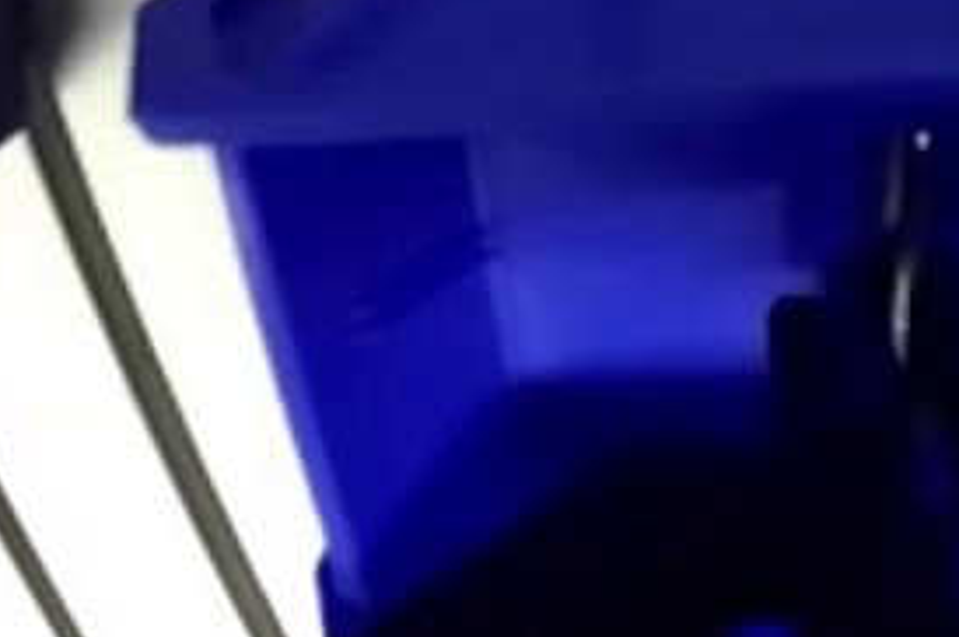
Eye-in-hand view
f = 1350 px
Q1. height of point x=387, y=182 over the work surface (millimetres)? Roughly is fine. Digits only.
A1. 16

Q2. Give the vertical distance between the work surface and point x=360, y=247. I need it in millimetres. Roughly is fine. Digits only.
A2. 22

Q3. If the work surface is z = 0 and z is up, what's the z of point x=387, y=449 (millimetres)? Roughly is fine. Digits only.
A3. 25

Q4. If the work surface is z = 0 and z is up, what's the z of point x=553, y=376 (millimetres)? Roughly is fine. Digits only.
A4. 0

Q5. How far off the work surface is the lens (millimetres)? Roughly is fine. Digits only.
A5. 175

